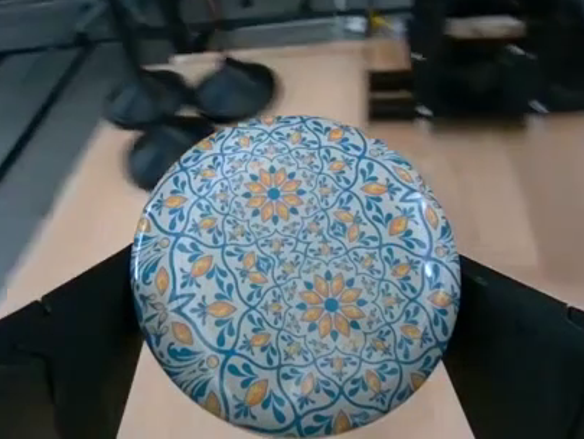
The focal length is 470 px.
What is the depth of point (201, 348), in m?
0.079
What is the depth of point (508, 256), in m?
0.374
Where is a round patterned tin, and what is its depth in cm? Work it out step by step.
Pixel: (299, 266)
Edge pixels: (131, 276), (460, 276)
Apparent span = 460 − 131 = 329 px
Real span ≈ 5.9 cm
Depth = focal length × real span / apparent span = 470 × 5.9 / 329 = 8.4 cm
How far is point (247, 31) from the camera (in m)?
2.479
